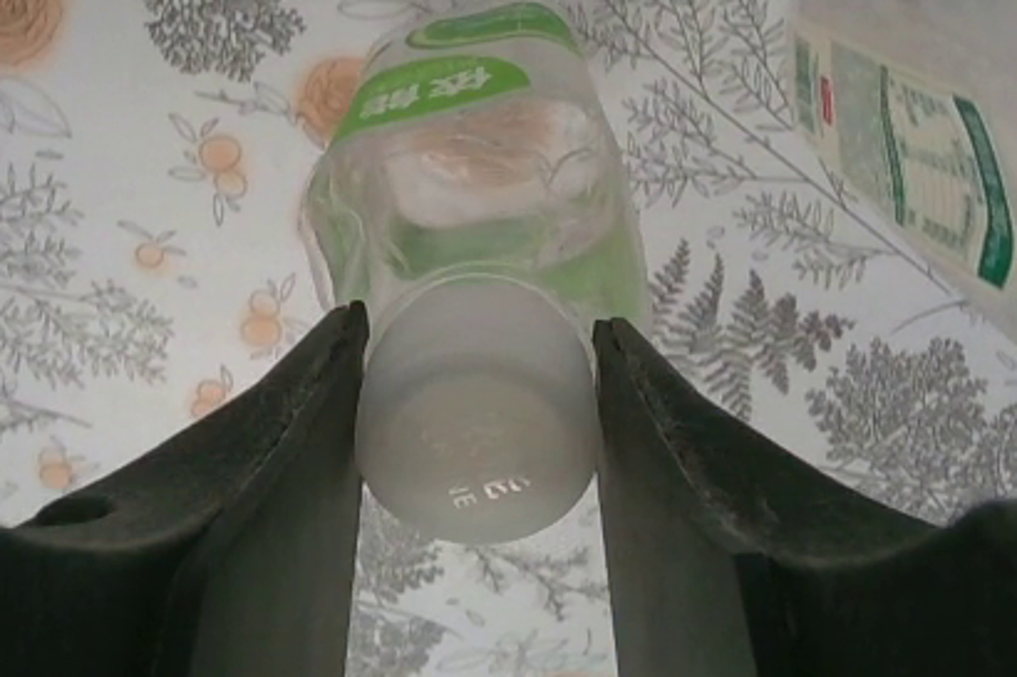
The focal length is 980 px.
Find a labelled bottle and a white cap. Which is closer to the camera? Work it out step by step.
Labelled bottle: at (470, 212), depth ≈ 16.0 cm
White cap: at (479, 402), depth ≈ 11.9 cm
Compare the depths: 11.9 < 16.0
Closer to the camera: white cap
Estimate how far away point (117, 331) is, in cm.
31.9
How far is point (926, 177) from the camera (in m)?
0.205
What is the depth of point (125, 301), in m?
0.315
